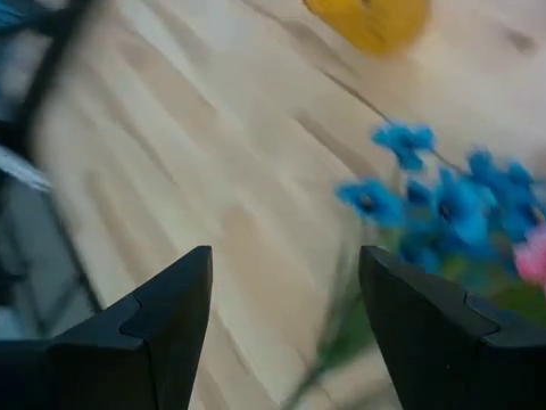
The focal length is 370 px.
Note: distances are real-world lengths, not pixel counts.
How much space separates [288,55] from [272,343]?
24.6 centimetres

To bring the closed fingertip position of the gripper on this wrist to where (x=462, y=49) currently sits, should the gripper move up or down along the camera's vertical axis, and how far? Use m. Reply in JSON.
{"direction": "up", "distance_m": 0.120}

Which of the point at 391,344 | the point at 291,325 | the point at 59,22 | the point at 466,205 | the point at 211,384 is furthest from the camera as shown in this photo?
the point at 59,22

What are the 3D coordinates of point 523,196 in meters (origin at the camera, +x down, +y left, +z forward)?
(-0.005, -0.131, 0.197)

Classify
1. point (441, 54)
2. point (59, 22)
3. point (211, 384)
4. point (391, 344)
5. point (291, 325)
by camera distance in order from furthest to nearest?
1. point (59, 22)
2. point (211, 384)
3. point (291, 325)
4. point (441, 54)
5. point (391, 344)

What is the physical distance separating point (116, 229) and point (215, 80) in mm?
215

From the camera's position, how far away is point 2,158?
0.538 metres

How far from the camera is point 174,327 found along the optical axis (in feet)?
0.225

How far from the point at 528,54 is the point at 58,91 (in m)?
0.610

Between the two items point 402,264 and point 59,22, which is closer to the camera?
point 402,264

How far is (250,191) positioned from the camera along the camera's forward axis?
0.332 m

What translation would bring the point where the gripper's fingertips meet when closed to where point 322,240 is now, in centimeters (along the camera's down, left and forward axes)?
(1.0, -3.1, 17.9)

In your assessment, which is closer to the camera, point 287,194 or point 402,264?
point 402,264

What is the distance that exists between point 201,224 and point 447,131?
0.749 feet

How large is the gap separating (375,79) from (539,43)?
0.324ft

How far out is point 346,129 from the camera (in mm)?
287

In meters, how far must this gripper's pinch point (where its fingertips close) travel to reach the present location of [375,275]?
0.024

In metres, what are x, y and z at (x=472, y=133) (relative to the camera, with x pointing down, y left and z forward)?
(-0.045, -0.127, 0.238)

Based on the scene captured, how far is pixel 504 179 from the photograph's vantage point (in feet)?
0.656

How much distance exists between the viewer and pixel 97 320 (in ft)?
0.203

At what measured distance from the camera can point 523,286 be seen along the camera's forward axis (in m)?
0.214

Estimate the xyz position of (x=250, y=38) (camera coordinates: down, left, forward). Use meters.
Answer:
(-0.160, 0.022, 0.352)

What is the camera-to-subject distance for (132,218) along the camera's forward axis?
1.397 feet

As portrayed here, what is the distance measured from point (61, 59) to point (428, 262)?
1.980 feet

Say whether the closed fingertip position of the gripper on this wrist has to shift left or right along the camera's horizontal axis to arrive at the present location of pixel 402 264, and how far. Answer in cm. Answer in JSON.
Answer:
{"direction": "right", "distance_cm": 2.5}

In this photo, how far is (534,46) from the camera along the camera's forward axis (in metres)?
0.224

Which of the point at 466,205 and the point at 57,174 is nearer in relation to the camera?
the point at 466,205
